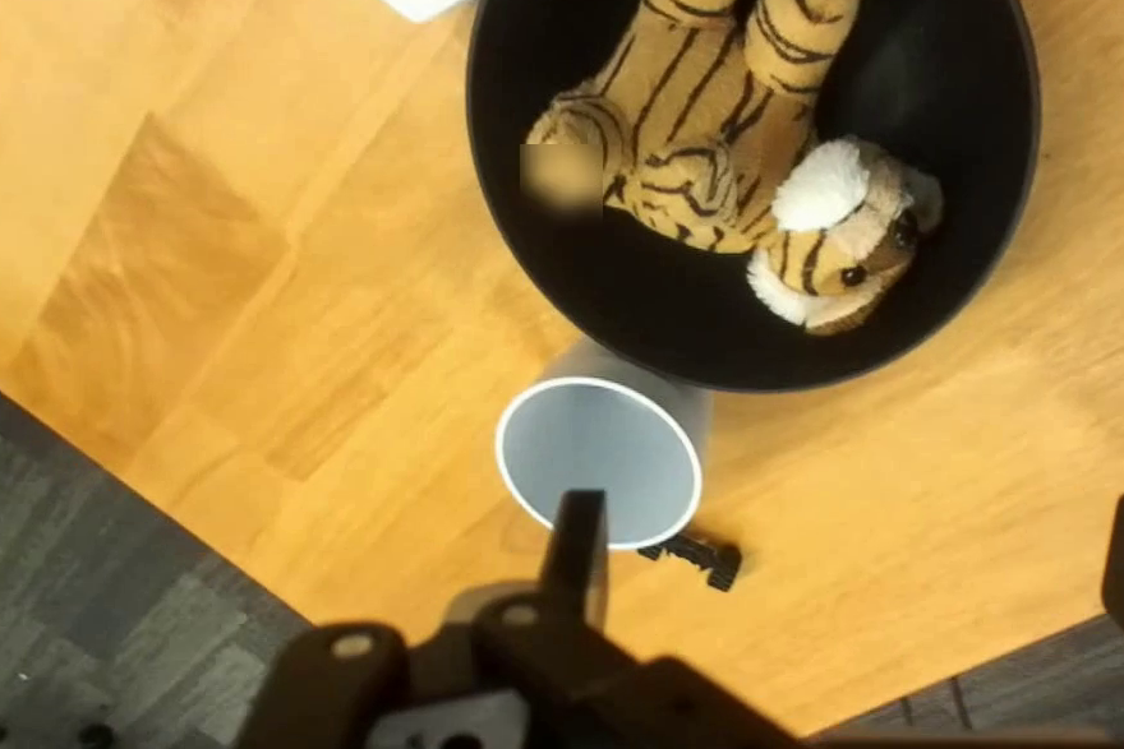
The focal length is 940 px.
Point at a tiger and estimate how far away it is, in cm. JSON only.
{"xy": [672, 140], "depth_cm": 28.4}
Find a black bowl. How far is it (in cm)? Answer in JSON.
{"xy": [934, 79], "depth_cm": 30.6}
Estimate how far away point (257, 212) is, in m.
0.41
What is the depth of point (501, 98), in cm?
29.7
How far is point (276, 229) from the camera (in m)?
0.42
